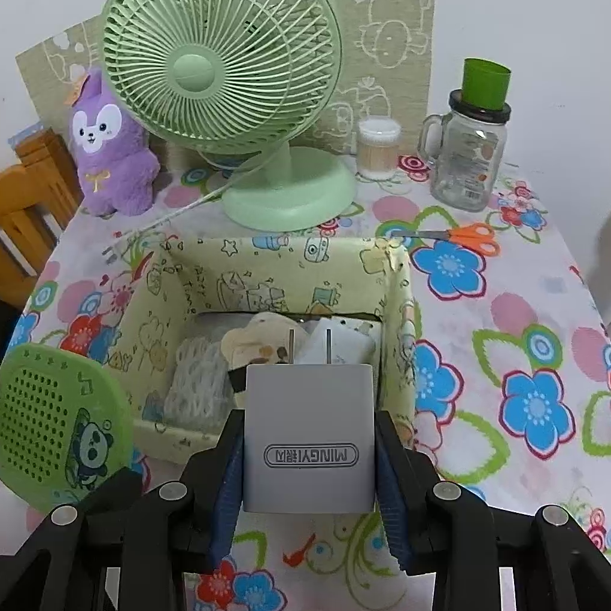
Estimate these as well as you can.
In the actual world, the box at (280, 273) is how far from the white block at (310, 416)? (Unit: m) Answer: 0.196 meters
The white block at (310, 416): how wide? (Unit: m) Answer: 0.038 meters
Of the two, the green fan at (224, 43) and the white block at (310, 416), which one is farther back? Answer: The green fan
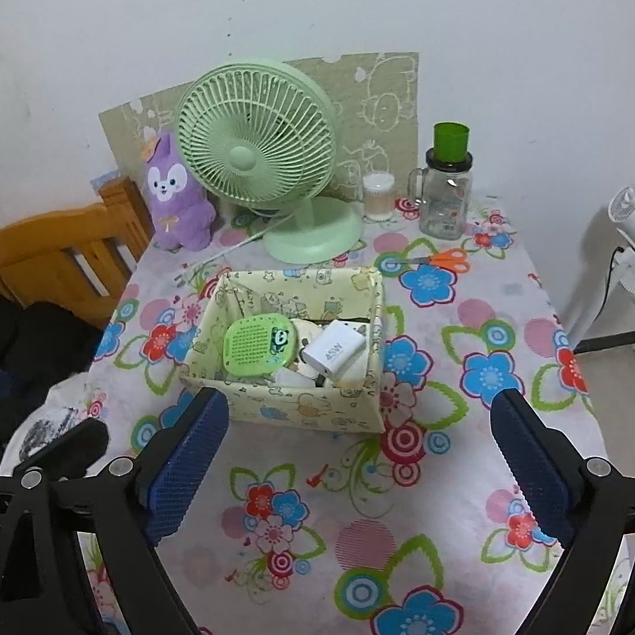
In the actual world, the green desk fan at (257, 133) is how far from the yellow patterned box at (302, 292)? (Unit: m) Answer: 0.196 meters
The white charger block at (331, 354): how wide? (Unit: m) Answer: 0.063 meters
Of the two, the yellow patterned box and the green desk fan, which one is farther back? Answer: The yellow patterned box
